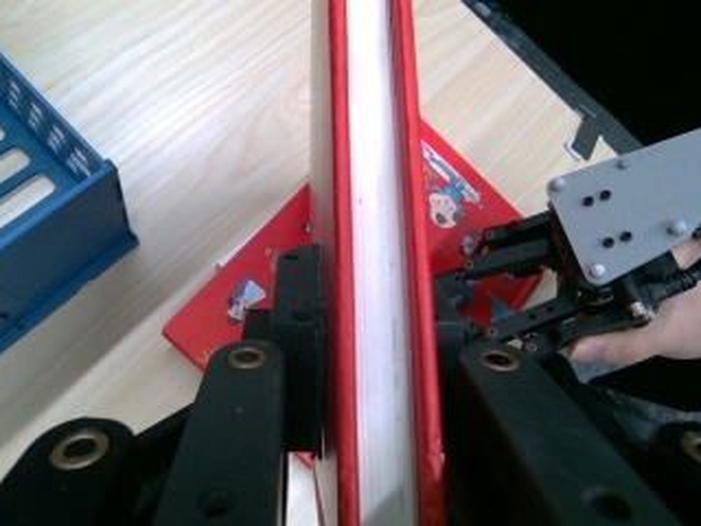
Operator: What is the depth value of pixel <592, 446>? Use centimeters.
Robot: 5.9 cm
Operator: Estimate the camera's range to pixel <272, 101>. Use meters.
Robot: 0.362 m
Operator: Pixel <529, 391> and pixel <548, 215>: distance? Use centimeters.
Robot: 21.1 cm
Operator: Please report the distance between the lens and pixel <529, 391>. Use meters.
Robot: 0.070 m
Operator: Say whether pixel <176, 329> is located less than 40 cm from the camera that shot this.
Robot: Yes
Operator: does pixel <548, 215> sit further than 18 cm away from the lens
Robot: Yes
